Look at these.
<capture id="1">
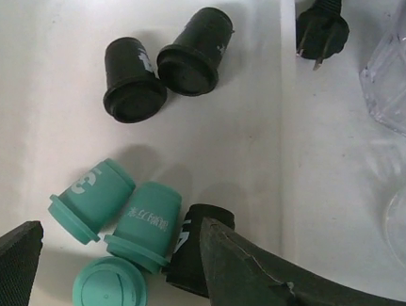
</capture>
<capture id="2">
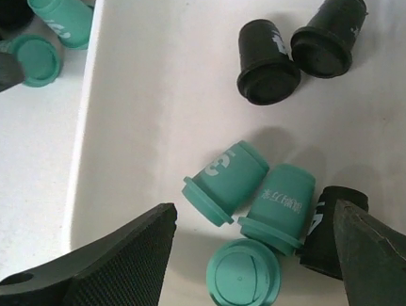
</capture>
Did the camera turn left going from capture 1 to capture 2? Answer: yes
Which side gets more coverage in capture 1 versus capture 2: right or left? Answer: right
